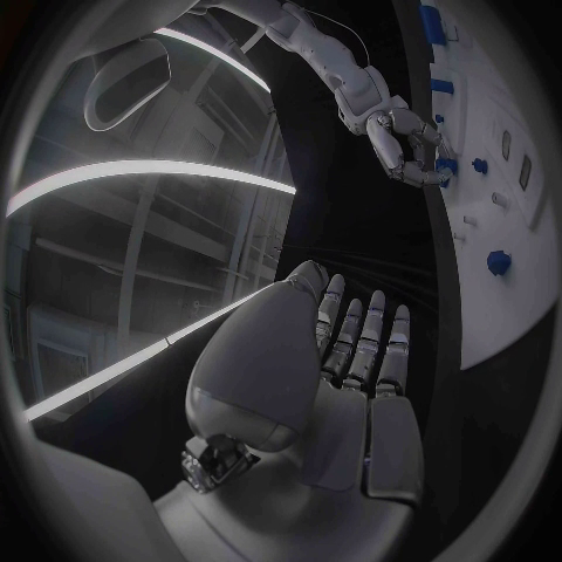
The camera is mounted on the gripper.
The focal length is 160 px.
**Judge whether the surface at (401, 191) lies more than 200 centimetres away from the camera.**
no

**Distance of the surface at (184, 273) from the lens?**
It's roughly 195 centimetres from the lens.

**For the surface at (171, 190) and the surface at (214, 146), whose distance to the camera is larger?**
Looks like the surface at (214, 146).

